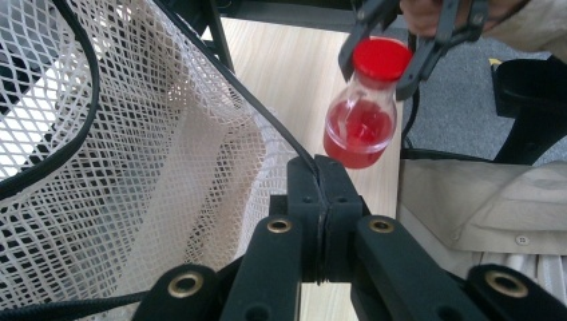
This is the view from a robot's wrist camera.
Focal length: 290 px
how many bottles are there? there's one bottle.
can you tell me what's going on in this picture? a gripper holds a small clear bottle with a red cap and red contents over a pale wood-look surface, next to a white mesh basket or bag, with a person sitting nearby.
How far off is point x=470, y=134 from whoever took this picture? 116.2 centimeters
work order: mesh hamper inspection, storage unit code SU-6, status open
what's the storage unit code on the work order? the storage unit code is SU-6.
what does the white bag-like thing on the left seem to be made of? white mesh netting
